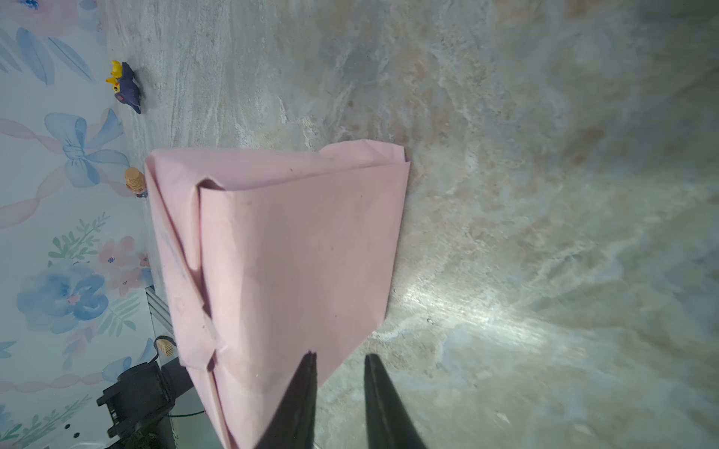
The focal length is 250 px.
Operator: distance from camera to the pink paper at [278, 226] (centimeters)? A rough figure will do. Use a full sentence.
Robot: From the viewpoint of this photo, the pink paper is 11cm away.
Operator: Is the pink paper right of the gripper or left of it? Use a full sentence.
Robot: To center on the pink paper, the arm must translate left.
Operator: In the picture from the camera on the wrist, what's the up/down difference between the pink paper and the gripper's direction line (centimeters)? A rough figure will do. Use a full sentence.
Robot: The up/down move of the end effector in its own frame that lines it up with the pink paper is 4cm up.
